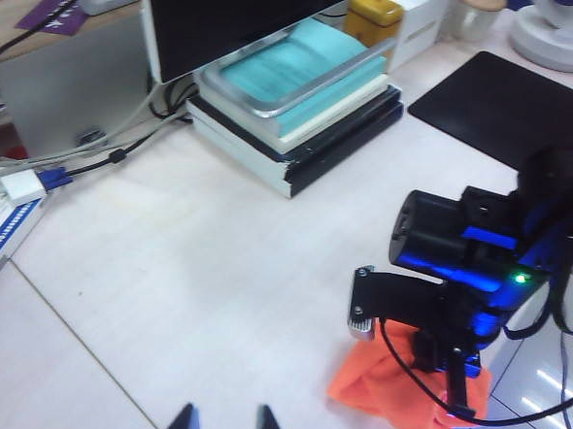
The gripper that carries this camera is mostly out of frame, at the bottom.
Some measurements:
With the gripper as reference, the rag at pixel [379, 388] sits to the right.
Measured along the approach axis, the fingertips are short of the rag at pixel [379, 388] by 0.24 meters.
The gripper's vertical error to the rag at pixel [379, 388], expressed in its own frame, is 0.26 meters down.
